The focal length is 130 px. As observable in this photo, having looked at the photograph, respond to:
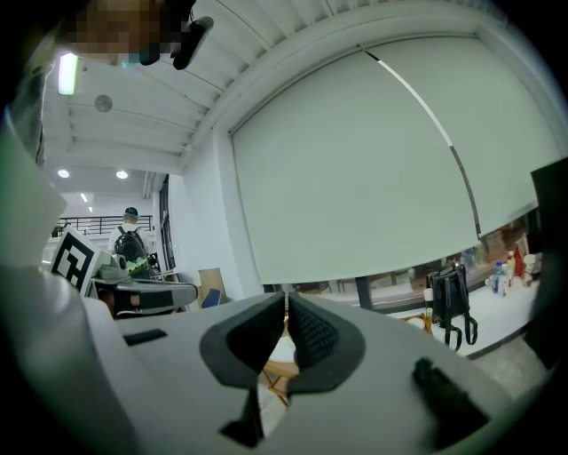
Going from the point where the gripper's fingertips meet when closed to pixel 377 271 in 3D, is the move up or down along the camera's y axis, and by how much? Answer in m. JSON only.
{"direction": "down", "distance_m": 0.220}

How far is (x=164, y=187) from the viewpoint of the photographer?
4.013m

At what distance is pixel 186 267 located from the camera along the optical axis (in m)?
1.972

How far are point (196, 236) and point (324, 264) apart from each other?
1.640 metres

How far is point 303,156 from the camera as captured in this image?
0.968 meters

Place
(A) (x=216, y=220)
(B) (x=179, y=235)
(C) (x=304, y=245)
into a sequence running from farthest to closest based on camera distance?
1. (B) (x=179, y=235)
2. (A) (x=216, y=220)
3. (C) (x=304, y=245)

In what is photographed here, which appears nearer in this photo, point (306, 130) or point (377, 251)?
point (377, 251)

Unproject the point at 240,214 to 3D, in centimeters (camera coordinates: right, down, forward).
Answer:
(-47.2, -13.4, 131.5)

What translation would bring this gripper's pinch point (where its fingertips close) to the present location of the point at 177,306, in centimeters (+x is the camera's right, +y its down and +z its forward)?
(-12.6, 4.3, 1.7)

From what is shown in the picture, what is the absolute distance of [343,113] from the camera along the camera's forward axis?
2.524 feet

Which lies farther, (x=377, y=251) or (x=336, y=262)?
(x=336, y=262)

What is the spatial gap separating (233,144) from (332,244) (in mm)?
1588

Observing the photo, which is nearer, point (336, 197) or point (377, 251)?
point (377, 251)

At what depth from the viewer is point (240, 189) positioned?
1.366 metres

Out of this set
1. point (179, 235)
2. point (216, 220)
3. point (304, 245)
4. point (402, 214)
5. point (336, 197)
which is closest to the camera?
point (402, 214)

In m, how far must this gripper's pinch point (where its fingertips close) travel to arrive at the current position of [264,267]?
1.176

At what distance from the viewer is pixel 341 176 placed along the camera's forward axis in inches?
32.62

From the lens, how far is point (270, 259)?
1.178 m

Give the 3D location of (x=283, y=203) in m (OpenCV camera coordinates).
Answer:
(-0.025, -0.194, 1.079)

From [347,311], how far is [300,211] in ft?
3.110

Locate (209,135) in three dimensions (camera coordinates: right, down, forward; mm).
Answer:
(-1002, -1206, 1411)

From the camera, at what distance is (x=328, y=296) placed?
1241mm

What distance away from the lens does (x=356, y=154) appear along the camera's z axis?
30.03 inches

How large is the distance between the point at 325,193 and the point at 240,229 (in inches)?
33.54

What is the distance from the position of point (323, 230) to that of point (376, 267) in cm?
42.6

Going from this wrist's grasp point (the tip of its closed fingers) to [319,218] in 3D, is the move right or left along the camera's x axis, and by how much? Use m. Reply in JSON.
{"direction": "right", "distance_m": 0.240}

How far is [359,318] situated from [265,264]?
1206 mm
